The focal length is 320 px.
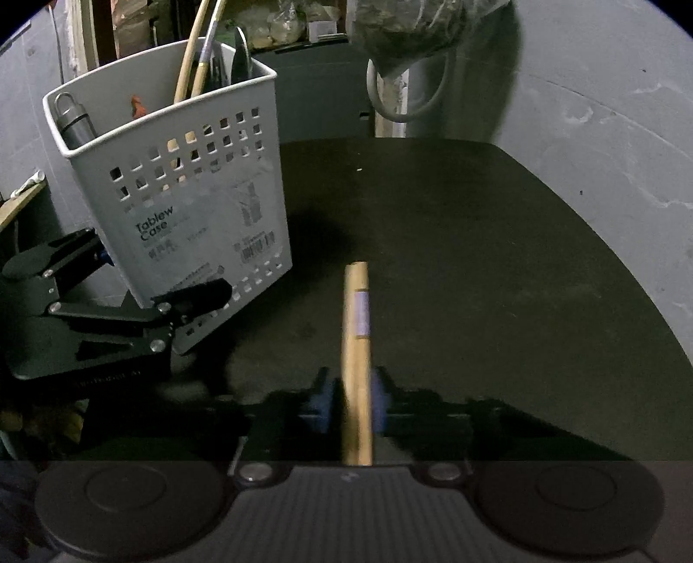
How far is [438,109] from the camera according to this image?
1.922ft

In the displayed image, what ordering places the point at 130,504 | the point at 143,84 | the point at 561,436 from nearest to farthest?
the point at 130,504, the point at 561,436, the point at 143,84

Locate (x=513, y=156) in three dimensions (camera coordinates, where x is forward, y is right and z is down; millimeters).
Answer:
(419, 252, -223)

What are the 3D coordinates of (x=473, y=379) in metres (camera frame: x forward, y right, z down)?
(0.173, 0.071, 0.046)

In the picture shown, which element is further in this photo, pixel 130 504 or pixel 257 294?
pixel 257 294

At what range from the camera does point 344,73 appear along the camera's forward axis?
0.852 metres

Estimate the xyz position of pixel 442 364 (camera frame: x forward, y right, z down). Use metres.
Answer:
(0.182, 0.054, 0.038)

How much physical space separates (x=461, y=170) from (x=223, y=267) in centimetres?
31.6

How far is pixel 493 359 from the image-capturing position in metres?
0.182

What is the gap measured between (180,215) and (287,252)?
90 mm

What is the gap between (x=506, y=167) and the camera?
385 millimetres

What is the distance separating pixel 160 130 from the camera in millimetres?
106

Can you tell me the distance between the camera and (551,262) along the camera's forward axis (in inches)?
9.68

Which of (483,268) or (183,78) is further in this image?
(483,268)

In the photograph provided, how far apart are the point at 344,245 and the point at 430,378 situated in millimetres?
130

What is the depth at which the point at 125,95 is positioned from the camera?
131 mm

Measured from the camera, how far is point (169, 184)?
126mm

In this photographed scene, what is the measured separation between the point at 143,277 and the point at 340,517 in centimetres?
14.8

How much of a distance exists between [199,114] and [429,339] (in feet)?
0.582

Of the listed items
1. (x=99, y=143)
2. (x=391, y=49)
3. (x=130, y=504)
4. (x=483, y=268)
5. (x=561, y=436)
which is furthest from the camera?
(x=391, y=49)

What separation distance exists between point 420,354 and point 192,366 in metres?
0.140

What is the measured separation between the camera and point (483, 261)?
9.60 inches

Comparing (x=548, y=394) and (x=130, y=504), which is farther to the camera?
(x=548, y=394)
